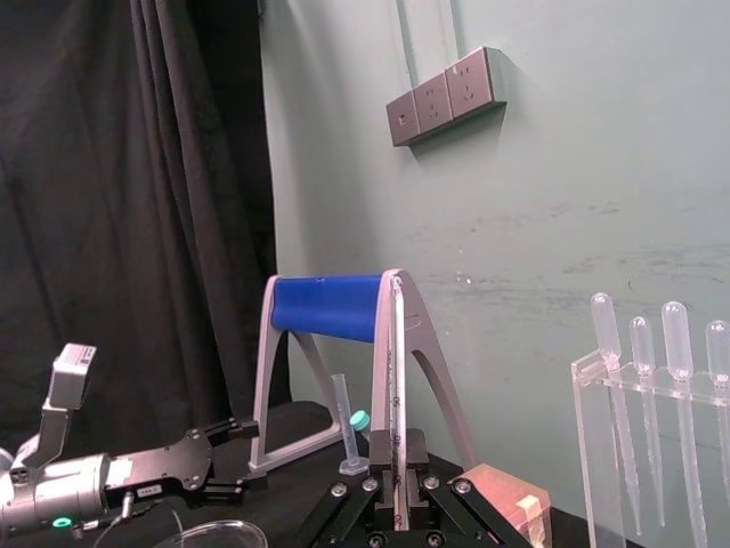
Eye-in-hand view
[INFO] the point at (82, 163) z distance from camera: 1137 mm
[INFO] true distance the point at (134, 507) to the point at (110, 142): 1037 mm
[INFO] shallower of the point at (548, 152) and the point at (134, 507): the point at (134, 507)
